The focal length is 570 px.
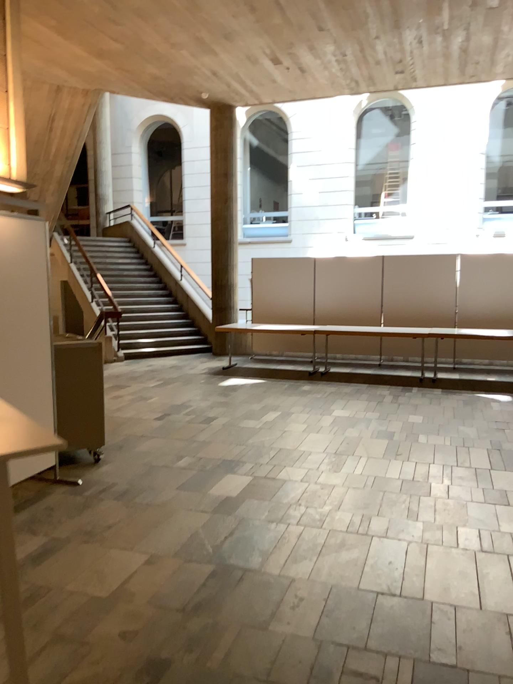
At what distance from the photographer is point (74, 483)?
4.15m

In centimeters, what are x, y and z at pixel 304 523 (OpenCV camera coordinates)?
(30, 117, 352)

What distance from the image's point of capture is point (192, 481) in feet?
13.7

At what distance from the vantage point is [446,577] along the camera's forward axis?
2.88 m

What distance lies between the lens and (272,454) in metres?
4.77

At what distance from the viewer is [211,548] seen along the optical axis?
320 cm

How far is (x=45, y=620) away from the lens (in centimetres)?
253

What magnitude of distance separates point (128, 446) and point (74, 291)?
143cm

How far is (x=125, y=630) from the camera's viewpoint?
95.9 inches

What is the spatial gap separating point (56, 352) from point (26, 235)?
2.98 feet

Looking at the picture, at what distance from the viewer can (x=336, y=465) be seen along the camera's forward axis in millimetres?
4531

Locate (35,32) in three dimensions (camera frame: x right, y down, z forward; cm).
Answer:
(-159, -218, 411)

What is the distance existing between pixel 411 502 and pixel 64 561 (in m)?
2.22

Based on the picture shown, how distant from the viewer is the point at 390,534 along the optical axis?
337cm

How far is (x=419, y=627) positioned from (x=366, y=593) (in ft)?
1.06

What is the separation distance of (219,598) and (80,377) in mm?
2327

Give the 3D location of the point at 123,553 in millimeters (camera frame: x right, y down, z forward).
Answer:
(-730, 1205, 3139)
